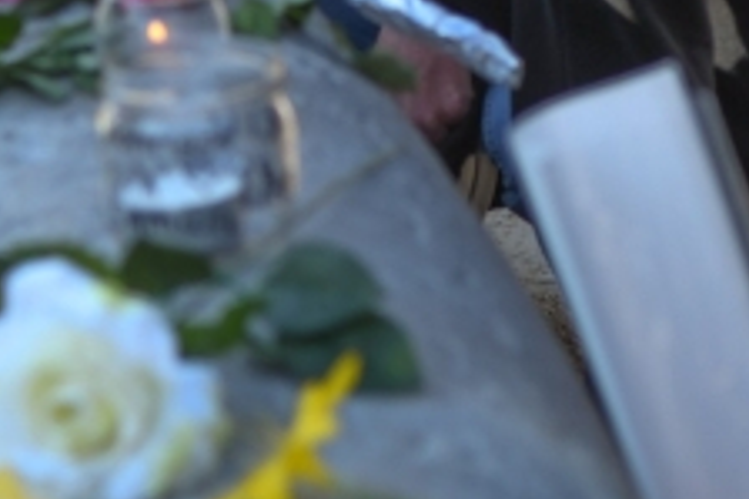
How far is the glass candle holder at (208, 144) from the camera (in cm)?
185.5
